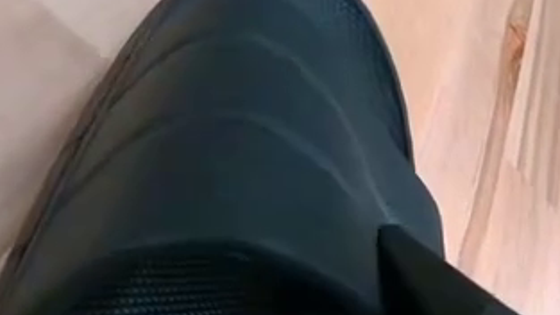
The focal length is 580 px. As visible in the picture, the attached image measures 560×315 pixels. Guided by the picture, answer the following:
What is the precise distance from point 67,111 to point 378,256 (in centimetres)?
9.0

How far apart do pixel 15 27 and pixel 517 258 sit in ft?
0.64

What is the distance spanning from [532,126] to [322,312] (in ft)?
0.76

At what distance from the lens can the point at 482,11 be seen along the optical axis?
0.921ft

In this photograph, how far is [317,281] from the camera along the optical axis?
3.10 inches

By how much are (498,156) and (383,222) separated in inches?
6.15

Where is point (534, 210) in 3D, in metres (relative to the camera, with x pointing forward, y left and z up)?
(0.246, -0.110, -0.023)

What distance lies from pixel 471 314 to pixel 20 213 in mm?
102

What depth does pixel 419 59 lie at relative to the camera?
23.7 cm

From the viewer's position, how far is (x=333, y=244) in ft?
0.28

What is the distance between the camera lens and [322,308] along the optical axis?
0.240 ft

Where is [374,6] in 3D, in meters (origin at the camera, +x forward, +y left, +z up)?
(0.232, -0.039, 0.061)

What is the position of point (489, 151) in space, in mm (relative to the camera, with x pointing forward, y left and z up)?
(242, -89, 3)

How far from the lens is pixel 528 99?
27.7 cm

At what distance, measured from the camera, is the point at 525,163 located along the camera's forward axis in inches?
10.02

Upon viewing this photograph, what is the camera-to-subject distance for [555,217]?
253mm

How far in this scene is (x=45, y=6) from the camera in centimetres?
15.2
